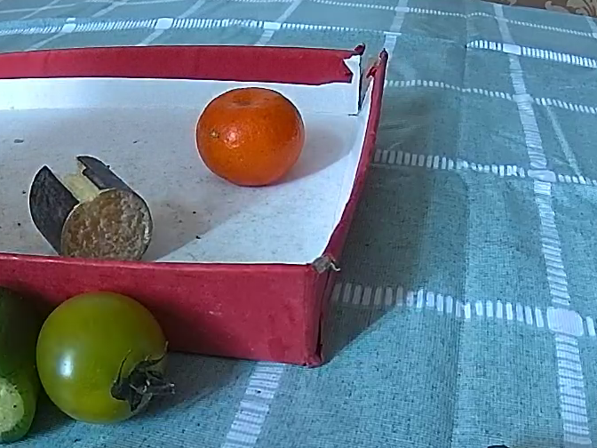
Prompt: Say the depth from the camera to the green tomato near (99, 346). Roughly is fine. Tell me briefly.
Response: Maybe 6 inches.

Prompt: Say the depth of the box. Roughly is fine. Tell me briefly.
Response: Maybe 7 inches.

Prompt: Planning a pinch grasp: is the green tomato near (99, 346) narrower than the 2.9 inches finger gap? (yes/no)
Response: Yes

